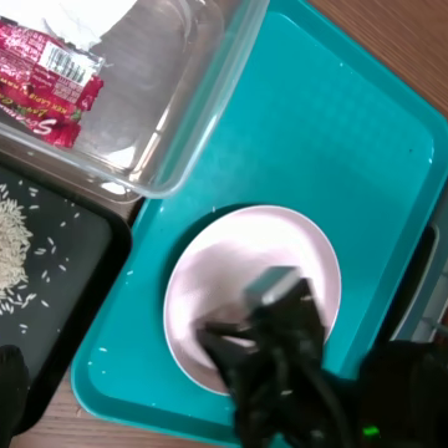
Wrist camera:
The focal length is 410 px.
The forward distance from the fingertips along the gripper's axis to the teal tray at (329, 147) is 33.4 centimeters.
With respect to the gripper tips, the lateral displacement of the glossy printed snack wrapper is 12.4 centimeters to the left.
The teal tray is positioned to the gripper's right.
Projected onto the approach axis, the distance from the fingertips to the glossy printed snack wrapper comes to 21.6 centimeters.
In the wrist view, the vertical jog that puts the tool tip in line with the glossy printed snack wrapper is 4.1 centimeters up.
